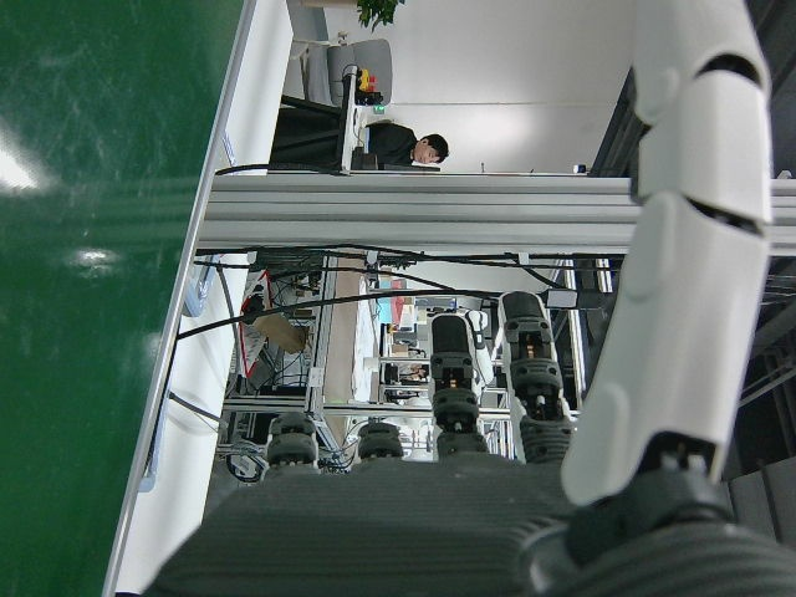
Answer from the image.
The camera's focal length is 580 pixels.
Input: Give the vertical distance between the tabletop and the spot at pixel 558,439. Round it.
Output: 17 centimeters
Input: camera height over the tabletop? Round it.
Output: 12 centimeters
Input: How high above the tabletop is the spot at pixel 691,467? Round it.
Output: 16 centimeters
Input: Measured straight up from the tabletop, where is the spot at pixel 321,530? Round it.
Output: 11 centimeters
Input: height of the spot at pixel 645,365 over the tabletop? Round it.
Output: 15 centimeters
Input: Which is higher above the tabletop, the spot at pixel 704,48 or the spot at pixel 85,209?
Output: the spot at pixel 704,48
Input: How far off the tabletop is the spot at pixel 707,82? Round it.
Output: 16 centimeters
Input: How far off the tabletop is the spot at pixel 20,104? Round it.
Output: 0 centimeters
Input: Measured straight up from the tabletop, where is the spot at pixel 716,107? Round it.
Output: 16 centimeters
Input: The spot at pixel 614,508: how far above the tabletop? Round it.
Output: 15 centimeters
